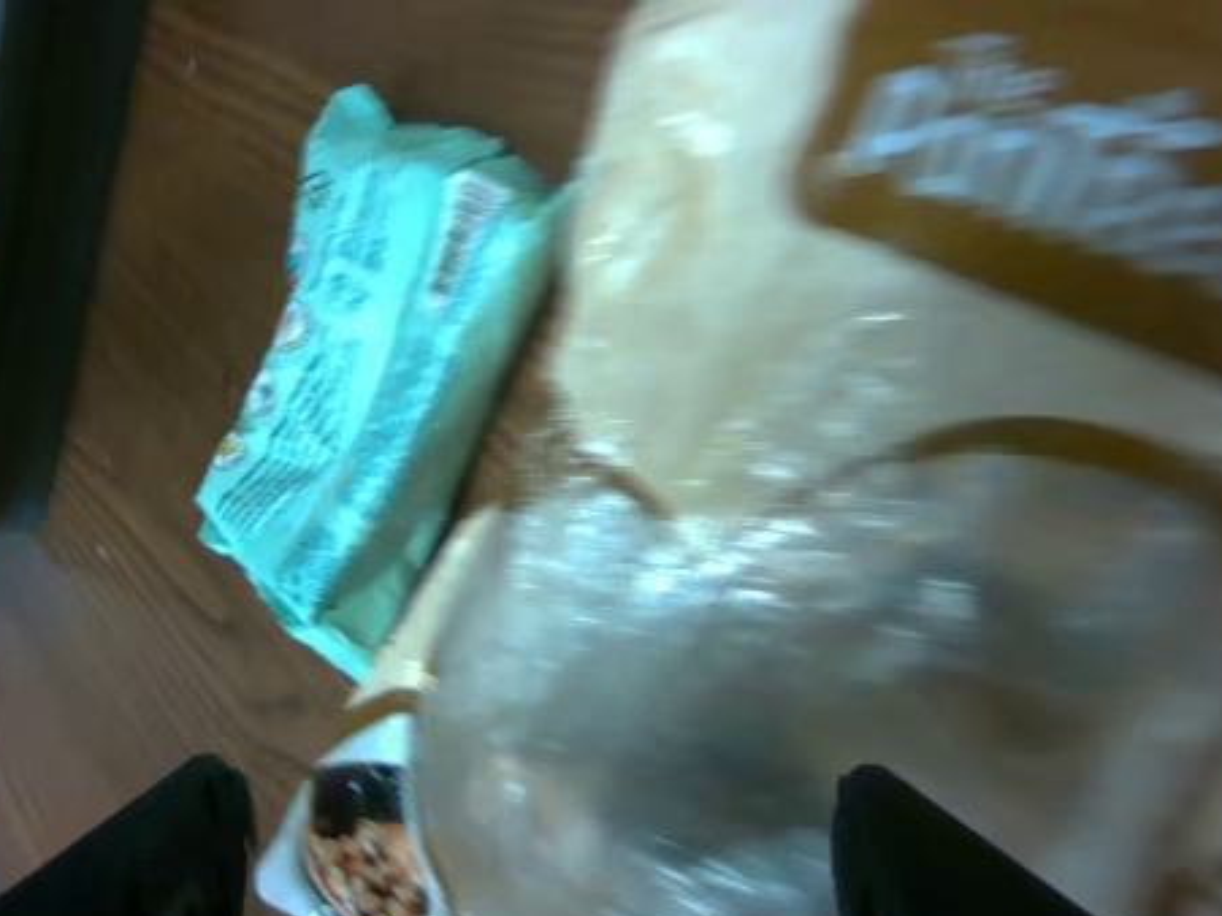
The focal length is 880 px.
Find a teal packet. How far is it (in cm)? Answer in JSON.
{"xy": [426, 212], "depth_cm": 19.0}
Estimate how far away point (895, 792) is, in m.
0.083
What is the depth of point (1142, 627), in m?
0.104
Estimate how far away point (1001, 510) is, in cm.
10.8
